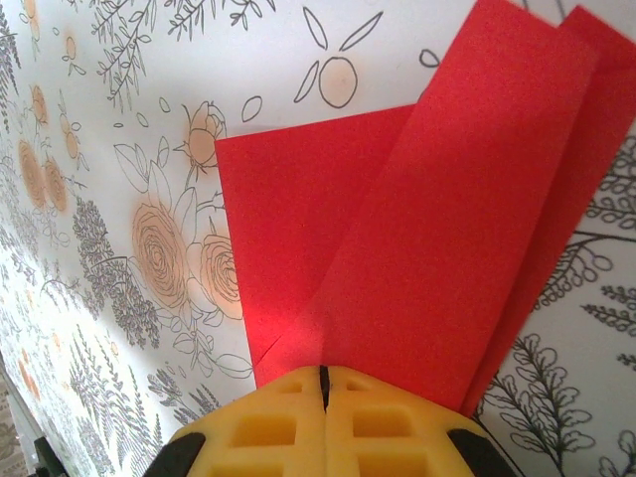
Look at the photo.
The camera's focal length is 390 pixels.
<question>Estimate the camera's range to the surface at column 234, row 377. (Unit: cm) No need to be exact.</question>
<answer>It's 13 cm away.</answer>
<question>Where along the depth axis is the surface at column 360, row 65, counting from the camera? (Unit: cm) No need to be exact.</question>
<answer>It's 7 cm away.</answer>
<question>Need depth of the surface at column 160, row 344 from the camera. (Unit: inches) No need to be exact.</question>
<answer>The depth is 6 in.</answer>
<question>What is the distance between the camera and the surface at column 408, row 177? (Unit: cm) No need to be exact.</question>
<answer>7 cm or so.</answer>
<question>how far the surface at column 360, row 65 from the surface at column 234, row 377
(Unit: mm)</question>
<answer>It's about 101 mm.</answer>
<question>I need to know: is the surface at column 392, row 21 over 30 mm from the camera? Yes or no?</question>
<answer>yes</answer>
